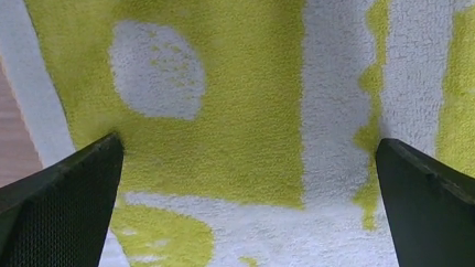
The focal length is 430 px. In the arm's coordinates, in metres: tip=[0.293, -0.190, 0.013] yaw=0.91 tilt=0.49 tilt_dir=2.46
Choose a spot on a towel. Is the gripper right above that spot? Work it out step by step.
Towel: pixel (260, 8)
Spot straight below the gripper: (253, 142)
Offset right in the image ≈ 0.002 m
Offset up in the image ≈ 0.047 m
Image right, in the arm's axes = (cos(yaw), sin(yaw)) = (cos(0.91), sin(0.91)) = (0.614, 0.790)
Image up, in the arm's axes = (-sin(yaw), cos(yaw)) = (-0.790, 0.614)
Move = offset right × image right + offset up × image up = 0.002 × (0.614, 0.790) + 0.047 × (-0.790, 0.614) = (-0.036, 0.030) m
Target = tip + move = (0.293, -0.190) + (-0.036, 0.030) = (0.257, -0.160) m
Distance to move = √((-0.036)² + 0.030²) = 0.047 m
Lined up (within 0.02 m)? 0.047 ≥ 0.02, so no
